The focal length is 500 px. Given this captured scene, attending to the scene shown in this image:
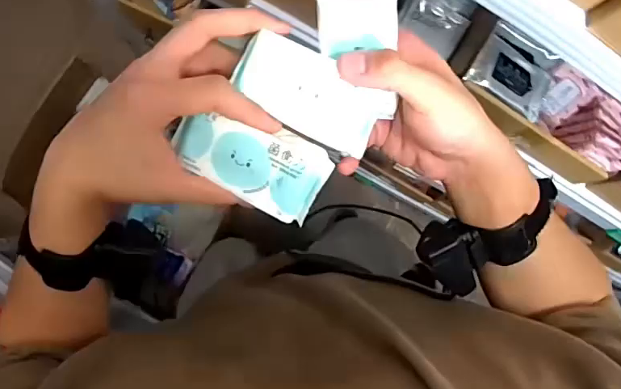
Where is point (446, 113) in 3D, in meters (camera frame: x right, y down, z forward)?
(0.080, -0.045, 0.281)

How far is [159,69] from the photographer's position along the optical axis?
0.879ft

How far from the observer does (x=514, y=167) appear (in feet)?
1.076

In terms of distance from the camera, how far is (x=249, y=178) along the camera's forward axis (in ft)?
0.954

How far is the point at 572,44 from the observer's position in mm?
421

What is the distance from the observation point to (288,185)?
28.7 centimetres

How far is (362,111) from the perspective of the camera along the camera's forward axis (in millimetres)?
290

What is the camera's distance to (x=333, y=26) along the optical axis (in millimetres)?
283

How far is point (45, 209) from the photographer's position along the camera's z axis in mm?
301

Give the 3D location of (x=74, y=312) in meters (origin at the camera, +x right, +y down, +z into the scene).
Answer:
(-0.171, 0.096, 0.336)

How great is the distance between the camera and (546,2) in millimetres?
398
